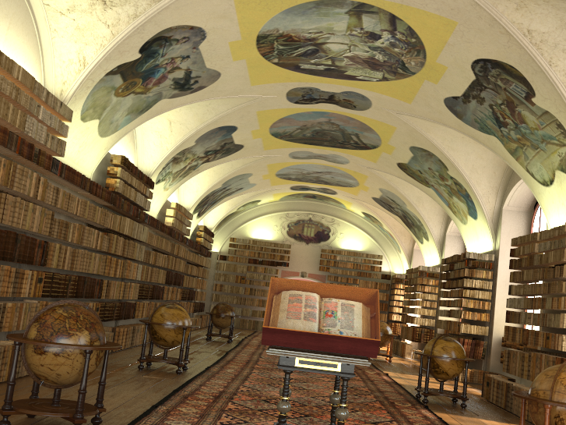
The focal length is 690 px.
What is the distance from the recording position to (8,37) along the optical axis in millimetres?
11723

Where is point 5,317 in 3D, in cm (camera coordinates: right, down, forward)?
(-453, 172, 1138)

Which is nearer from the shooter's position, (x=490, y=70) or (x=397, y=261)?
(x=490, y=70)

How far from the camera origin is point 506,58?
516 inches

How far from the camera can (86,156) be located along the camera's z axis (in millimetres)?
15873

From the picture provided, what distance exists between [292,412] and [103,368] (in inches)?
138

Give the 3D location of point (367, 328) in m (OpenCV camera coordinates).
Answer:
(0.91, 1.24, 7.36)

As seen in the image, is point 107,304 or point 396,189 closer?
point 107,304

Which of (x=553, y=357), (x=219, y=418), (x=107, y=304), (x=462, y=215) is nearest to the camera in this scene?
(x=219, y=418)

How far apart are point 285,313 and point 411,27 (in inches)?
325

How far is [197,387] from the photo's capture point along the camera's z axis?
1238 cm

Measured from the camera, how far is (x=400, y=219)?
32.3 metres

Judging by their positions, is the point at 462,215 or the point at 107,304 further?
the point at 462,215

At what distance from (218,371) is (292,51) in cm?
744

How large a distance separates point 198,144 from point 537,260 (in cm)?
1154

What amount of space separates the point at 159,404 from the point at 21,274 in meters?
3.55

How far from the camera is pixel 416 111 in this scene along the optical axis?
18351 mm

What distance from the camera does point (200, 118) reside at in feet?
66.4

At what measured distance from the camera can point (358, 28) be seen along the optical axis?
14.3m

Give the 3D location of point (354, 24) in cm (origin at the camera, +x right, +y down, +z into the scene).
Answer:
(148, -387, 1418)

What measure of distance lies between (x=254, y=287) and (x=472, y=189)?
64.5 feet

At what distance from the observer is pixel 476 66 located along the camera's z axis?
1412 centimetres

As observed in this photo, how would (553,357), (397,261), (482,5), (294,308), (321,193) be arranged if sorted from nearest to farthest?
(294,308)
(482,5)
(553,357)
(321,193)
(397,261)
